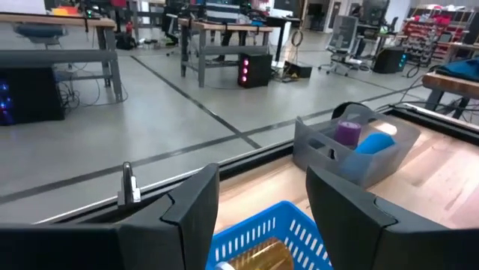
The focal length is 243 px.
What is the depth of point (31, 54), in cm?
201.3
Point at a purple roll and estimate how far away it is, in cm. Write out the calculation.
Pixel: (348, 133)
Opposite edges: (335, 129), (358, 137)
Size in the image = √((358 − 335)² + (137 − 129)²) = 24 px
Real size ≈ 4.5 cm
Depth = focal length × real size / size in the image = 243 × 4.5 / 24 = 45.6 cm
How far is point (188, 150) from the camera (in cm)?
202.8
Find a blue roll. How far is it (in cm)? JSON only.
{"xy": [375, 142], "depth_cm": 37.9}
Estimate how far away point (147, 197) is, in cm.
29.9
